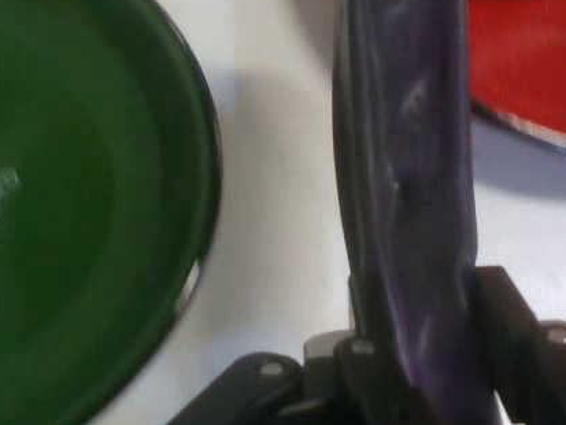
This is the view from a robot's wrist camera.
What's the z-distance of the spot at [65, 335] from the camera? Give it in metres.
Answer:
0.29
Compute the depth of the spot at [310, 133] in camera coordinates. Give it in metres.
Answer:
0.33
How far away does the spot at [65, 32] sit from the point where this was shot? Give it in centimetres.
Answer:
32
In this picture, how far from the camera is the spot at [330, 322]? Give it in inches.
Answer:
12
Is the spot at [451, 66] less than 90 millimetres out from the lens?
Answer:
No
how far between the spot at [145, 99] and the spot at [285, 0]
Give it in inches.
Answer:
3
